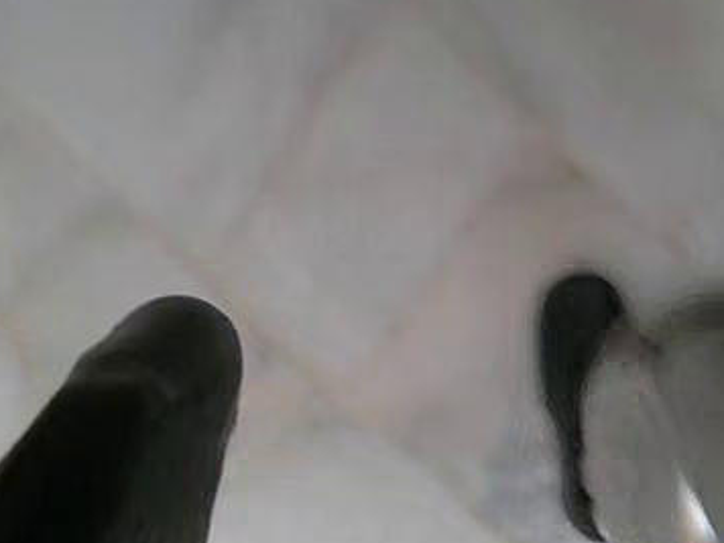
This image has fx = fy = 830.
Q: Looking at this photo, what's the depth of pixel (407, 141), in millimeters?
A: Roughly 610 mm.
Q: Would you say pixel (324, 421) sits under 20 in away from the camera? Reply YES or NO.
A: NO.
